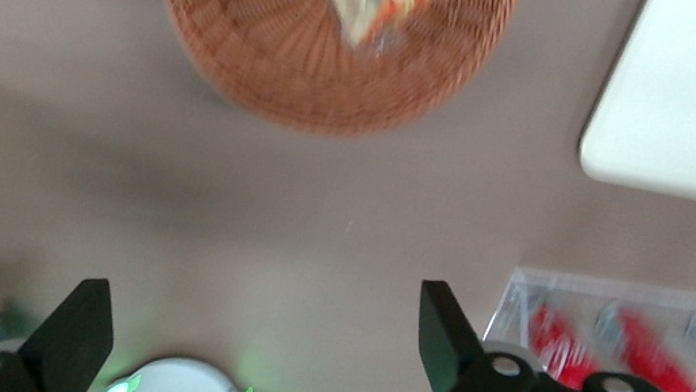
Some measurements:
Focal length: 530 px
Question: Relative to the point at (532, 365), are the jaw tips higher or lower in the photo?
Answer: higher

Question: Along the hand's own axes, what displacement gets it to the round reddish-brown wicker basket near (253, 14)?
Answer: 3.7 centimeters to the left, 9.4 centimeters up, 33.8 centimeters forward

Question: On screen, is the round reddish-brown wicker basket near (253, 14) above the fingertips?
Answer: yes

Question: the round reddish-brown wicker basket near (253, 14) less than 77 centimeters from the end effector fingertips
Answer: yes

